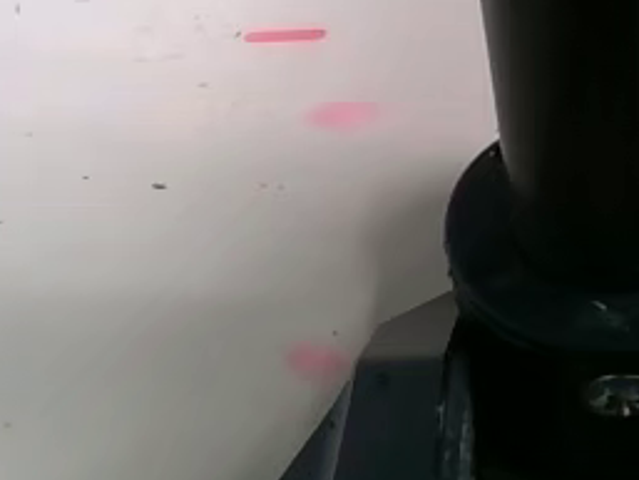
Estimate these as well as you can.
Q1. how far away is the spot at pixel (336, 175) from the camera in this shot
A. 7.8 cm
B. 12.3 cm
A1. B

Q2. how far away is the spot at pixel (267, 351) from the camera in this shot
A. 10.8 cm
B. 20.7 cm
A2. A

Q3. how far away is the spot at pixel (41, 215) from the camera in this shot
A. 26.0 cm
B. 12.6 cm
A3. B

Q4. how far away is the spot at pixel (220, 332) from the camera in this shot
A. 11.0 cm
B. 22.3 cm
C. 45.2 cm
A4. A

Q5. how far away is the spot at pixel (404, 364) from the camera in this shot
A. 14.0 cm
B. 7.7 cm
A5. B

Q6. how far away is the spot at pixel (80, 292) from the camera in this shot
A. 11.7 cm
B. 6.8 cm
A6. A

